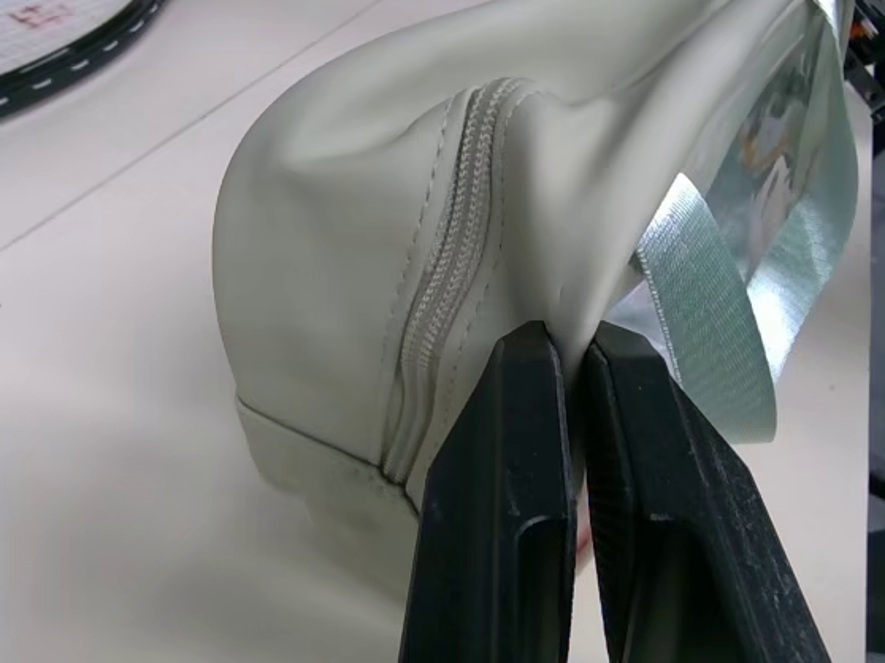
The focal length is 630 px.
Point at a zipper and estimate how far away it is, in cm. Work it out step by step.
Location: (460, 240)
Edge pixels: (391, 477), (503, 80)
Size in pixels = sqrt((503 - 391)^2 + (477 - 80)^2) = 412 px
Actual size ≈ 7.6 cm
Depth = focal length * actual size / size in pixels = 630 * 7.6 / 412 = 11.6 cm
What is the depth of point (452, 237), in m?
0.107
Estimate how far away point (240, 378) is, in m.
0.133
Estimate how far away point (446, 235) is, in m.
0.107
